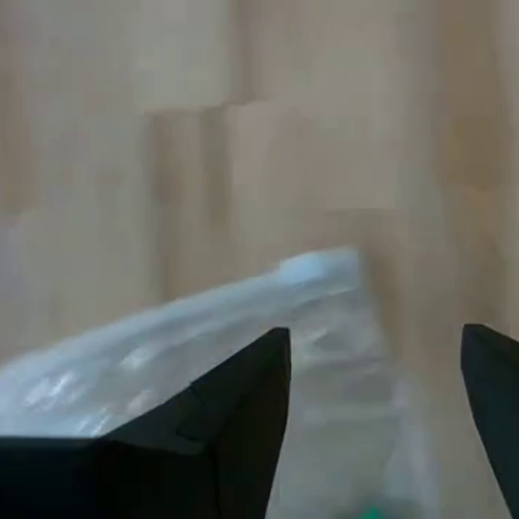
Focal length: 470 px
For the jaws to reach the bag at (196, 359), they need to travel 6 cm left, 4 cm down and 6 cm forward.
